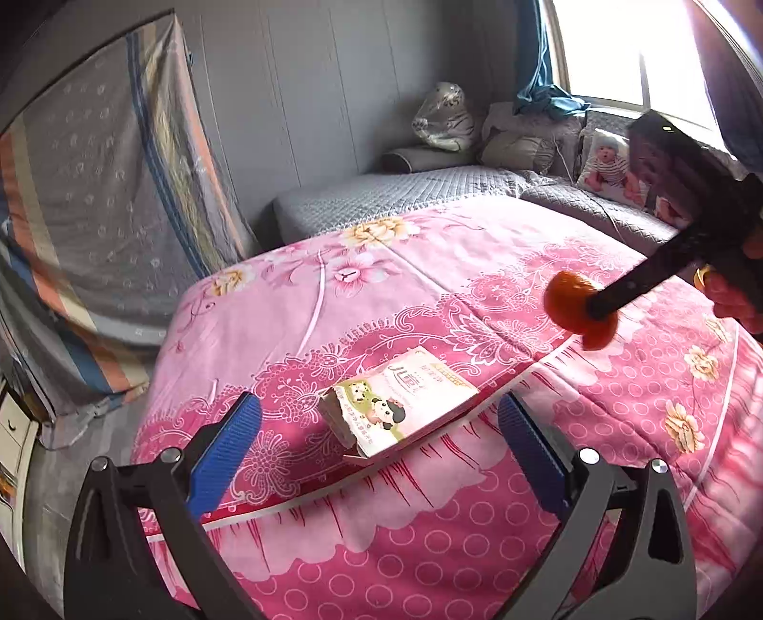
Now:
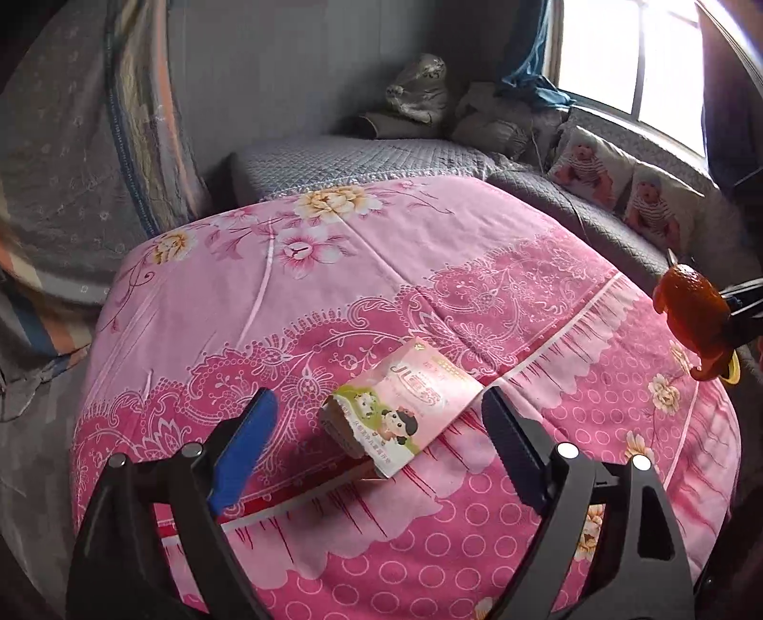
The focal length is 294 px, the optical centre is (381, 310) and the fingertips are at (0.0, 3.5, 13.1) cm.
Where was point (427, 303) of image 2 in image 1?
[466, 306]
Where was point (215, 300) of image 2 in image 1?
[275, 320]
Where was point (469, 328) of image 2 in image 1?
[506, 324]
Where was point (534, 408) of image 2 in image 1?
[570, 386]
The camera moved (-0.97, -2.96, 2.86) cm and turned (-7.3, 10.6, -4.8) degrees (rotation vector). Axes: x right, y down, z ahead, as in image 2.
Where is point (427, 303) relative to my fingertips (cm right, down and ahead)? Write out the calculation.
Match in image 1: (466, 306)
Lens distortion: small
Without the rotation = (466, 306) rotated by (7.3, -10.6, 4.8) degrees = (411, 274)
Shift in y = 274 − 303 = -29 px
Pixels from centre = 274 − 310 = -36 px
Depth = (focal length × move down − pixels from centre × move ahead) ÷ shift = (294 × (-2.96) − (-36) × 2.86) ÷ (-29) = (-870.24 − (-102.96)) ÷ (-29) = -767.28 ÷ (-29) = 26.5 cm
Right of the camera = (x − centre x) × depth ÷ focal length = (427 − 381) × 26.5 ÷ 294 = 4.1 cm
Down from the camera = (y − centre y) × depth ÷ focal length = (303 − 310) × 26.5 ÷ 294 = -0.6 cm
From the fingertips = (right, down, depth) − fingertips = (4.1, -0.6, 26.5) − (0.0, 3.5, 13.1) = (4.1, -4.1, 13.4) cm
Between the fingers? no
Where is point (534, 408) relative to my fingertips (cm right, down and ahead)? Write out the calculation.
Match in image 1: (570, 386)
Lens distortion: large, but it has little effect on this depth
Without the rotation = (570, 386) rotated by (7.3, -10.6, 4.8) degrees = (492, 354)
Shift in y = 354 − 408 = -54 px
Pixels from centre = 354 − 310 = 44 px
Depth = (focal length × move down − pixels from centre × move ahead) ÷ shift = (294 × (-2.96) − 44 × 2.86) ÷ (-54) = (-870.24 − 125.84) ÷ (-54) = -996.08 ÷ (-54) = 18.4 cm
Right of the camera ≈ 11.1 cm
Down from the camera ≈ 7.2 cm
From the fingertips = (right, down, depth) − fingertips = (11.1, 7.2, 18.4) − (0.0, 3.5, 13.1) = (11.1, 3.7, 5.3) cm
Between the fingers? no
